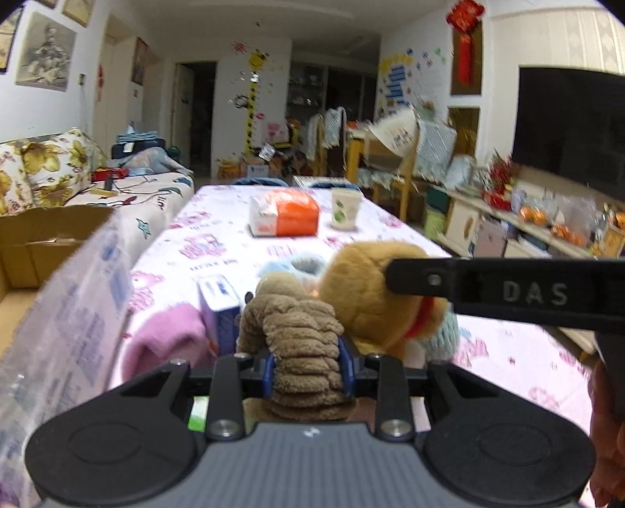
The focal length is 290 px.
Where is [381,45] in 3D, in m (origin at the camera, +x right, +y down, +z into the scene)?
(0.855, -2.766, 2.654)

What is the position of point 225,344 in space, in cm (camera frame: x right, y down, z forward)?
(-6.2, 5.0, 20.3)

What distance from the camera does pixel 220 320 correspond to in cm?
19.1

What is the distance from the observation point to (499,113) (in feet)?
4.667

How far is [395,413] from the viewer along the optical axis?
66 mm

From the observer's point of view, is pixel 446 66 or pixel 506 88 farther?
pixel 446 66

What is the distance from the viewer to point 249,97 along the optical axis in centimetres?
343.7

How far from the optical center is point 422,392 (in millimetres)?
91

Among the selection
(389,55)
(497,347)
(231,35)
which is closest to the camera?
(497,347)

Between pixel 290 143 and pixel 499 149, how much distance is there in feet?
9.703

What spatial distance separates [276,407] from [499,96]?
2187mm

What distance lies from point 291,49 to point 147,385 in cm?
487.8

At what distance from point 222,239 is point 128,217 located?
1.884ft

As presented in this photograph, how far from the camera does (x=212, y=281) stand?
0.710 ft

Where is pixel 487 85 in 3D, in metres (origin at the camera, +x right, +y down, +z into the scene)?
(1.230, -1.323, 1.440)

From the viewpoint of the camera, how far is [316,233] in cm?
54.1

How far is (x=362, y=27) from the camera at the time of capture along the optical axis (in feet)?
8.230

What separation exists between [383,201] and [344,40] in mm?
2696

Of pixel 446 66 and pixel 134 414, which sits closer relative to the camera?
pixel 134 414

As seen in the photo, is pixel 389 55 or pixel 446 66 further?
pixel 389 55

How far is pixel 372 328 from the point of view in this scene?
0.144m

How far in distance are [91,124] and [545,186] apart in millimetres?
3008

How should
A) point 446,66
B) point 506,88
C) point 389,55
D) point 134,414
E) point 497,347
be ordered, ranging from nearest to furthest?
point 134,414, point 497,347, point 506,88, point 446,66, point 389,55
